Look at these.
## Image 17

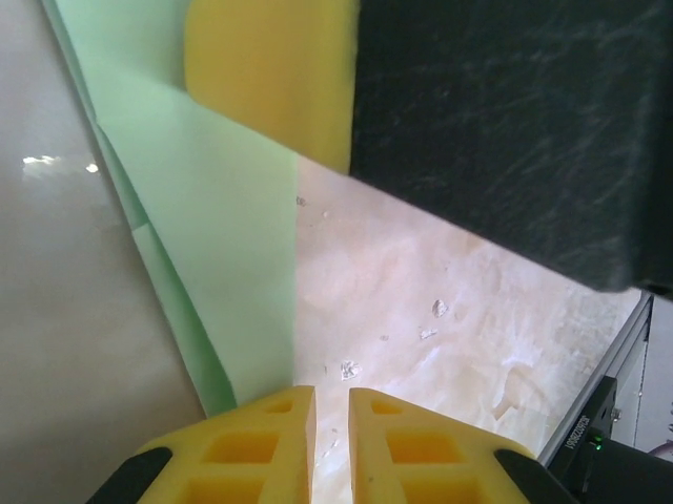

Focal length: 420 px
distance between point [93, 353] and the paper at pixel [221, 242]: 1in
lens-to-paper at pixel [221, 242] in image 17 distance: 3in
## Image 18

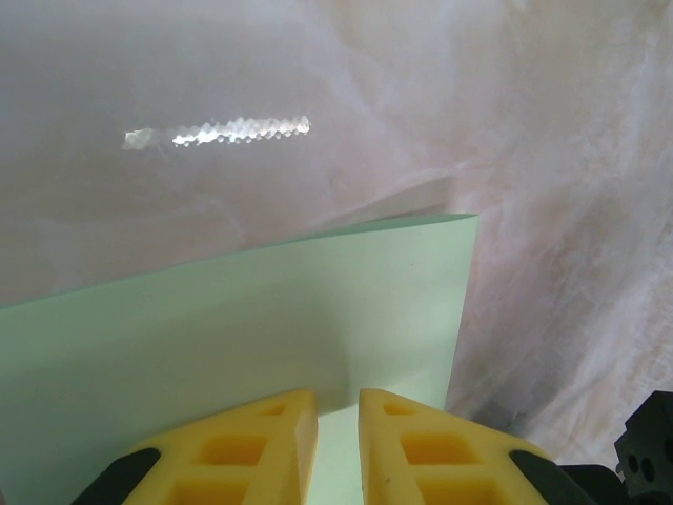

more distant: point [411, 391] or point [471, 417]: Point [471, 417]
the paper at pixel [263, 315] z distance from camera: 3in
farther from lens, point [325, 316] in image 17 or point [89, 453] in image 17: Point [325, 316] in image 17
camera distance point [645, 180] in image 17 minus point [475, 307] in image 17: -5in
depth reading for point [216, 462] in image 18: 3in
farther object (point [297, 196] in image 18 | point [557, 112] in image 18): Point [557, 112] in image 18
